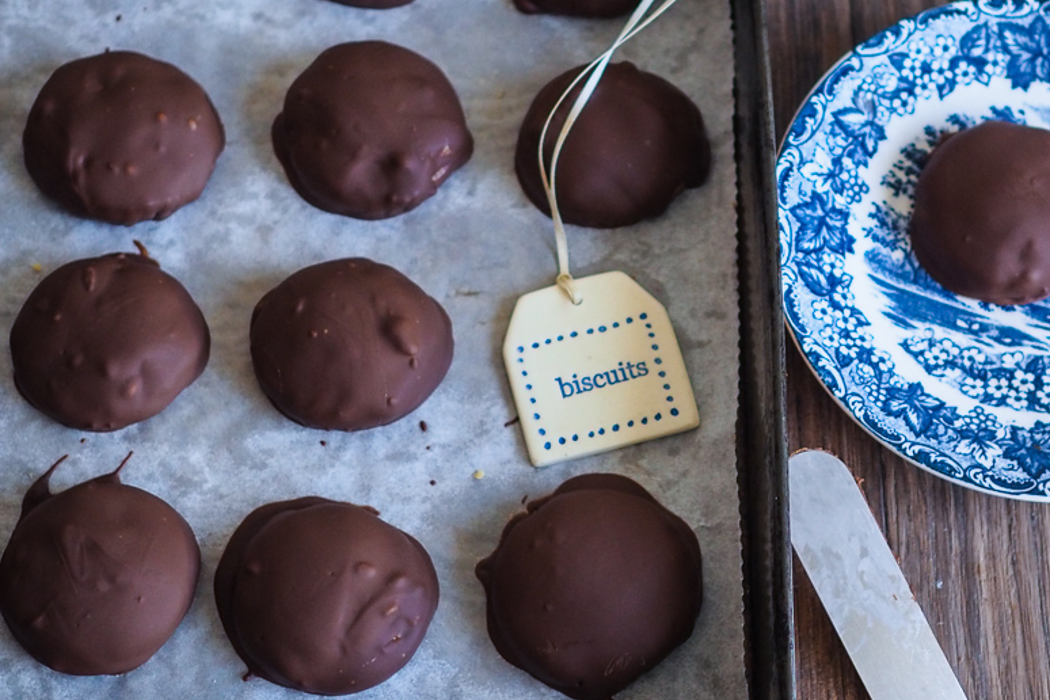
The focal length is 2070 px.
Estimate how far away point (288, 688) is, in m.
0.552
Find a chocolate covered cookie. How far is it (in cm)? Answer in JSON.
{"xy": [592, 586], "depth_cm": 54.5}
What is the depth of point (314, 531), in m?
0.554
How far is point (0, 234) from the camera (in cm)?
59.3
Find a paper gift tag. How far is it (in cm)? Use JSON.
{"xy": [596, 369], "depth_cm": 57.4}
